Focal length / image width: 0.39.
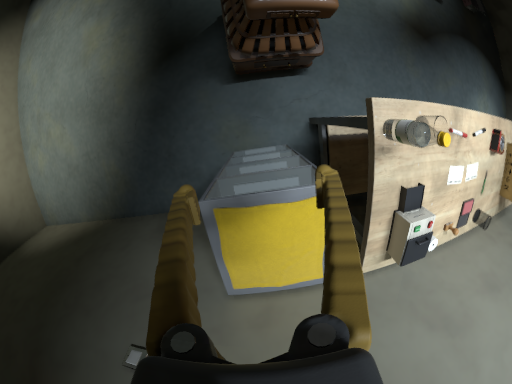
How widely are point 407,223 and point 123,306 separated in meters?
1.10

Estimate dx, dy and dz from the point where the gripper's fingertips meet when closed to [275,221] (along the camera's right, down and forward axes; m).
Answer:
(0.055, 0.085, 0.316)

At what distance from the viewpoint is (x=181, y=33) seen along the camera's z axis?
1033 mm

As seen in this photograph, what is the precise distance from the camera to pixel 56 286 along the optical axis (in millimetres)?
648

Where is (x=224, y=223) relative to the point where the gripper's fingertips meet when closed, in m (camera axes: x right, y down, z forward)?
(-0.089, 0.092, 0.318)

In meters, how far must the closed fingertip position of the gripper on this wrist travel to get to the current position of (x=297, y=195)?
0.31

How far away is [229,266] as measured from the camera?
23.90 inches

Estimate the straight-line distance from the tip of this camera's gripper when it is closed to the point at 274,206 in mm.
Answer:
306

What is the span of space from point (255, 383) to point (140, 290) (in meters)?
0.94

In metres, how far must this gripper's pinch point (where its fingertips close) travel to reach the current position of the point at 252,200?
0.30

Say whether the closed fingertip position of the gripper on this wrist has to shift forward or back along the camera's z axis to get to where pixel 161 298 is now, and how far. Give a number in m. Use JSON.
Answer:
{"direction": "back", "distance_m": 0.160}

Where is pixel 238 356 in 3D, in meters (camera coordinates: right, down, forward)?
(-0.050, 0.472, 0.426)

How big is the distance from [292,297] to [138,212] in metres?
1.49

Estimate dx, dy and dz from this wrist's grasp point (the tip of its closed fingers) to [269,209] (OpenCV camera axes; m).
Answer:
(0.037, 0.050, 0.302)

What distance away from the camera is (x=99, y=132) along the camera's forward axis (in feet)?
4.15

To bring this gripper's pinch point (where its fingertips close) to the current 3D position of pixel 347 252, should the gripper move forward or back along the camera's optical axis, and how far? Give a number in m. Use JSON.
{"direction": "back", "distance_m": 0.147}

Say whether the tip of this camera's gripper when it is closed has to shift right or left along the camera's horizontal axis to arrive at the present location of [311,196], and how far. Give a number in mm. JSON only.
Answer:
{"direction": "right", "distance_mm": 153}

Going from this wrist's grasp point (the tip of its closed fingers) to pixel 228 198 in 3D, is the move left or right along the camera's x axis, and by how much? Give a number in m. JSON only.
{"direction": "left", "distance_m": 0.074}

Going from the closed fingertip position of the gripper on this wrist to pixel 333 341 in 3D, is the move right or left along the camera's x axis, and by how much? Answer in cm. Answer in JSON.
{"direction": "right", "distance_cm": 2.4}

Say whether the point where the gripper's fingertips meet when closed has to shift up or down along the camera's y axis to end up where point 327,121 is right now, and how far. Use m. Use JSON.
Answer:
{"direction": "up", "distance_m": 0.363}
